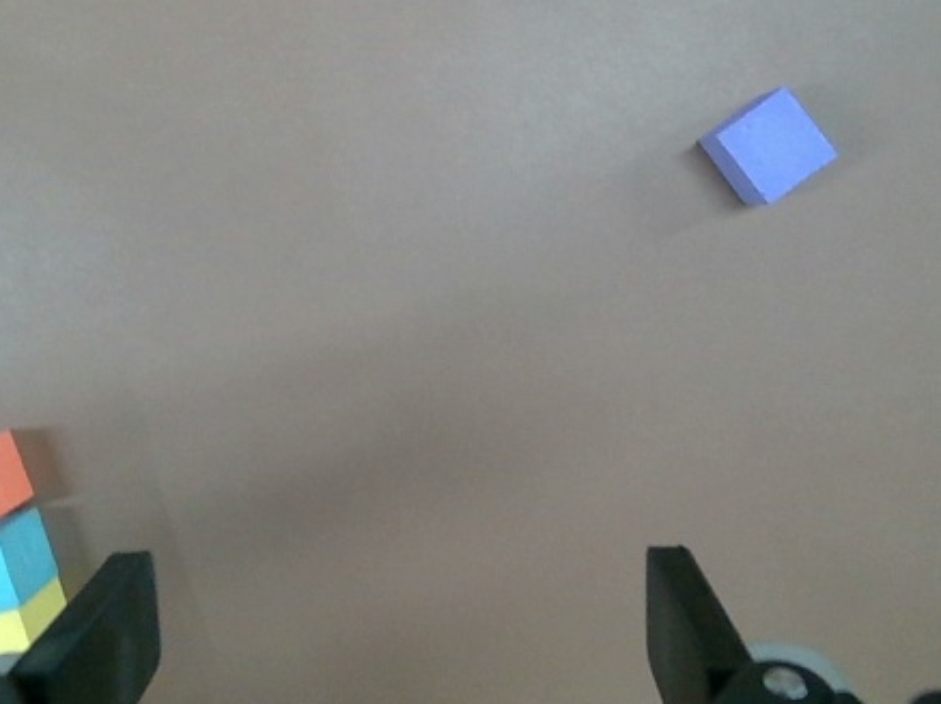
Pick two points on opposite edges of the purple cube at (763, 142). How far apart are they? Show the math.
Physical span: about 6.5 cm
Edges: (743, 113), (796, 188)
Apparent span = sqrt((796 - 743)^2 + (188 - 113)^2) = 92 px
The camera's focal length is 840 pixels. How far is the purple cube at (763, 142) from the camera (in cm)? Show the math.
Depth = focal length * physical span / apparent span = 840 * 6.5 / 92 = 59.3 cm
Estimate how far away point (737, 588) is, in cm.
67.0
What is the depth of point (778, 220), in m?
0.64
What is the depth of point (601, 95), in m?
0.64
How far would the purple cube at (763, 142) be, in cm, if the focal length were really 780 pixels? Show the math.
Depth = focal length * physical span / apparent span = 780 * 6.5 / 92 = 55.1 cm
